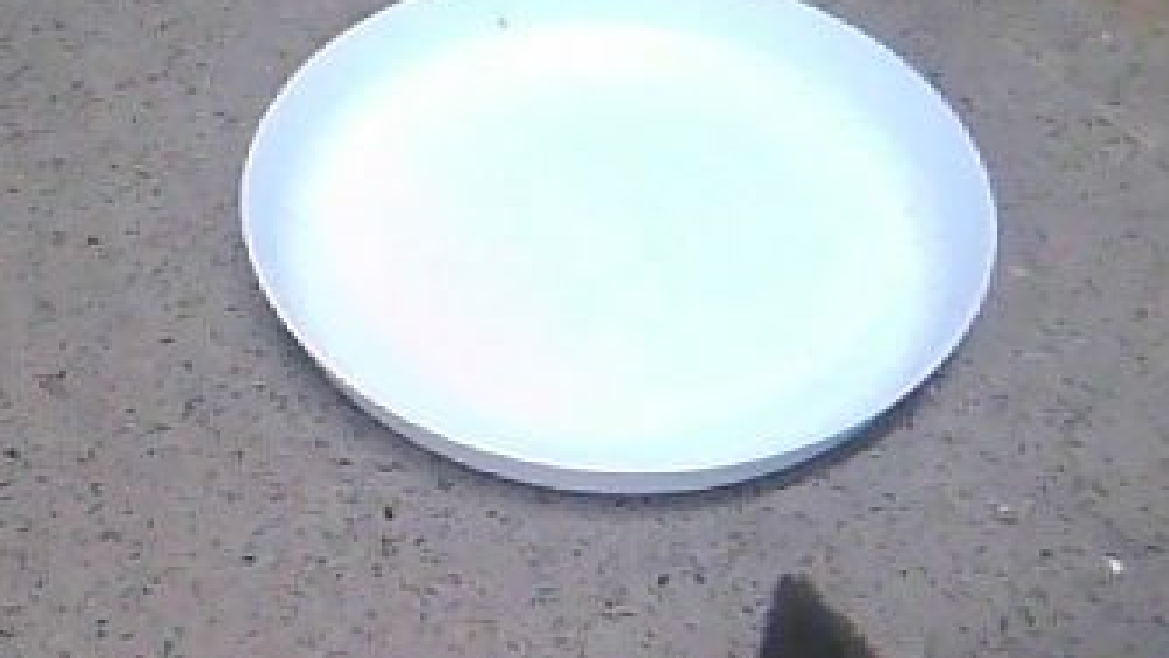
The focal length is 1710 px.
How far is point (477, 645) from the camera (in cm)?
35.8
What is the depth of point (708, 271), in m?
0.422
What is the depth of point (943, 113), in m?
0.437
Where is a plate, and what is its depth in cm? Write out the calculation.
Location: (624, 229)
Opposite edges: (243, 227), (995, 227)
Size in pixels = 995 - 243 = 752 px
True size ≈ 18.1 cm
Distance from the camera = focal length * true size / size in pixels = 1710 * 18.1 / 752 = 41.2 cm
